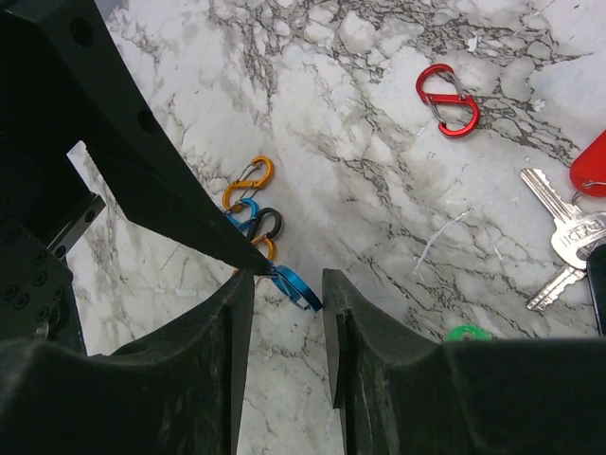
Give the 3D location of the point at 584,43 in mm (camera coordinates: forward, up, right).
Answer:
(181, 91, 137)

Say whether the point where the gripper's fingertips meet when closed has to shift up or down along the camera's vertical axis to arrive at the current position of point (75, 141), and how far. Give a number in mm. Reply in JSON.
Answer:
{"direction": "up", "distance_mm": 51}

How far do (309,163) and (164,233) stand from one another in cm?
11.9

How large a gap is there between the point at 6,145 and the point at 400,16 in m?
0.233

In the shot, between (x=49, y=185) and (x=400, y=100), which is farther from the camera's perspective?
(x=400, y=100)

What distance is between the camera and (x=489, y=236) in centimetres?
18.5

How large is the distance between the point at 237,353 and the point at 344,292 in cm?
3.7

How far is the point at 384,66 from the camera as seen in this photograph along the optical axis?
0.792 feet

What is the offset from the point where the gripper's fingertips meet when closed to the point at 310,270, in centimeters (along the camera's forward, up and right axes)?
(8.8, -0.8, 1.0)

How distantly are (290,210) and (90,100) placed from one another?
0.156m

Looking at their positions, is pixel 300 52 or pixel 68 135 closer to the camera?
pixel 68 135

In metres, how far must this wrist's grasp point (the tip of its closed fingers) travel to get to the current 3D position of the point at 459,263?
0.095

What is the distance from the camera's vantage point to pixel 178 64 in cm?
37.9

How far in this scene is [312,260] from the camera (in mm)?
238

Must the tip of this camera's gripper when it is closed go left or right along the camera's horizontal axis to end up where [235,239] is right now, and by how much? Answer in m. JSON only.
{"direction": "left", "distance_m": 0.022}

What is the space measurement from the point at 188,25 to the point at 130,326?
30.6cm

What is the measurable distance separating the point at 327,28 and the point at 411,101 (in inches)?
3.99

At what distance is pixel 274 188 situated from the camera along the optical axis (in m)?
0.270

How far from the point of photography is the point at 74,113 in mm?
121

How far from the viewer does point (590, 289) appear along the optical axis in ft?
0.519

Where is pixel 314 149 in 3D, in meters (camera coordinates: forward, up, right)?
(0.257, 0.055, 0.007)

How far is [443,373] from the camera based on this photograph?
33 mm

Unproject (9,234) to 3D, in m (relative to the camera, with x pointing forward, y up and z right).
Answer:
(0.124, -0.002, -0.099)

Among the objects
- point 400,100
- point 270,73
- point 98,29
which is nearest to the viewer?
point 98,29

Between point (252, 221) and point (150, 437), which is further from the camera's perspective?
point (252, 221)

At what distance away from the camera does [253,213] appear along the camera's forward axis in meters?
0.269

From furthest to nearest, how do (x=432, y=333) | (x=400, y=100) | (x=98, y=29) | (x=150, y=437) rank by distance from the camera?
(x=400, y=100), (x=432, y=333), (x=98, y=29), (x=150, y=437)
